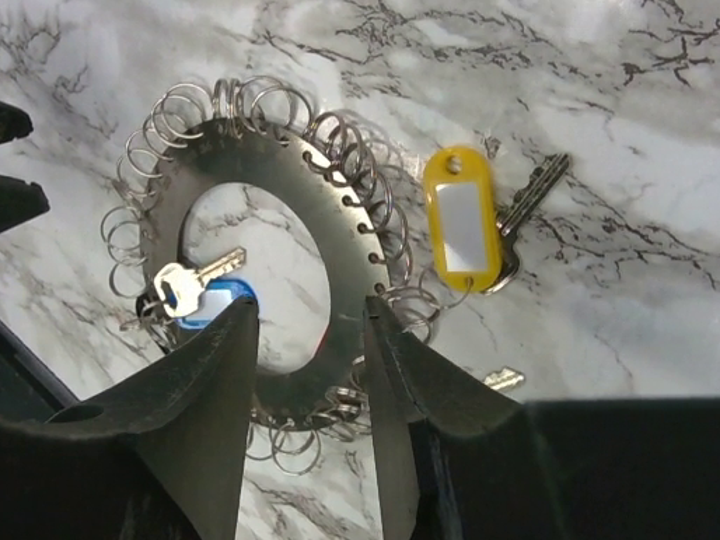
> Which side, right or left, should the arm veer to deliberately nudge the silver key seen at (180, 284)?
left
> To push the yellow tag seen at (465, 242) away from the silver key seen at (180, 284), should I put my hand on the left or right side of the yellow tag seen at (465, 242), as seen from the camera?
left
